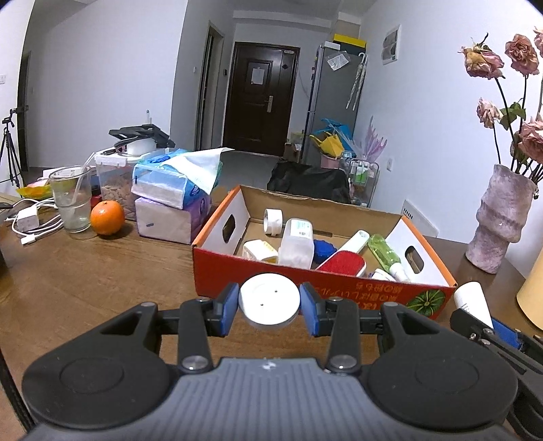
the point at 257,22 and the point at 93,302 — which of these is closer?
the point at 93,302

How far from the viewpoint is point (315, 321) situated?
0.10m

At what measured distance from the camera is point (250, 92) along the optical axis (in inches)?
165.75

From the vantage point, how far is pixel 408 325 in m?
0.08

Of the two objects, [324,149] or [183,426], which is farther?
[324,149]

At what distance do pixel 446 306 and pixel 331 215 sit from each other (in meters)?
0.28

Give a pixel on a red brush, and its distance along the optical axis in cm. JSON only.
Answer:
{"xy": [343, 263], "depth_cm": 35.5}

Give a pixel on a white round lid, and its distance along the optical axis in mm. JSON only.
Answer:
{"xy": [270, 300], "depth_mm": 134}

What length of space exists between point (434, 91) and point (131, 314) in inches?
64.64

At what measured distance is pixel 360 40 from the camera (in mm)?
2357

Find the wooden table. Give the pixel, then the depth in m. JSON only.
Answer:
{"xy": [85, 282], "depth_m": 0.275}

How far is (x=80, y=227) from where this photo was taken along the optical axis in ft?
1.23

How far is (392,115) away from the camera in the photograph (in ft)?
5.57

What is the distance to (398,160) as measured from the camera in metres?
1.58

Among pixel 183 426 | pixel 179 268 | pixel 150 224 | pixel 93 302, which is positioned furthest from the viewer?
pixel 150 224

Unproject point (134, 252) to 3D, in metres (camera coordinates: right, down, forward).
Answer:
(-0.213, 0.041, 0.355)

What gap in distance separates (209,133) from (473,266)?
4021 mm

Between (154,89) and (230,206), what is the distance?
2.58 meters

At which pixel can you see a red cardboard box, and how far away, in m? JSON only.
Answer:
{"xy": [346, 289], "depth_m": 0.269}

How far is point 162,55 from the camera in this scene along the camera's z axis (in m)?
2.04

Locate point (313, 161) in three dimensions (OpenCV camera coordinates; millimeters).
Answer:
(517, -765, 2938)
